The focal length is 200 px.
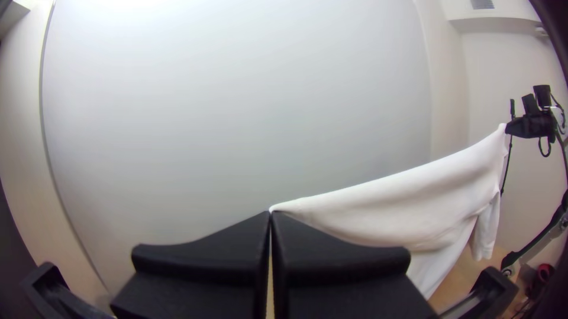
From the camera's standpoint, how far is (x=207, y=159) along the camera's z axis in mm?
619

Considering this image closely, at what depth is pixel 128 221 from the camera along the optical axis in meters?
0.575

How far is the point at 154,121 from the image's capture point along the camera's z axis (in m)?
0.545

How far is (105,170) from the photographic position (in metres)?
0.519

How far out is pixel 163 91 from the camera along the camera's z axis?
1.756ft

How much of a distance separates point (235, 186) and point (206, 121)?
0.233m

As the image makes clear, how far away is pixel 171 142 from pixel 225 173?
0.653 ft

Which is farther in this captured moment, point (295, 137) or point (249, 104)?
point (295, 137)

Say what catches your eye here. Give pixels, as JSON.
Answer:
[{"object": "t-shirt", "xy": [403, 207]}]

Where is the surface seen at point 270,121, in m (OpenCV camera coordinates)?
(0.002, -0.135, 0.652)

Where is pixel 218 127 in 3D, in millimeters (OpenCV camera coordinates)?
(-157, -110, 609)

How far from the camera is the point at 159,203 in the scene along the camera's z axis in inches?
23.57

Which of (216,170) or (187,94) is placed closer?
(187,94)

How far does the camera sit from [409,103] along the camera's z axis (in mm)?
823

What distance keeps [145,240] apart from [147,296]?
756mm

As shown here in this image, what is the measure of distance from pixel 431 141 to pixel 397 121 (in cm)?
39.9

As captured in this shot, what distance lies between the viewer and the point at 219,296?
3.7 cm
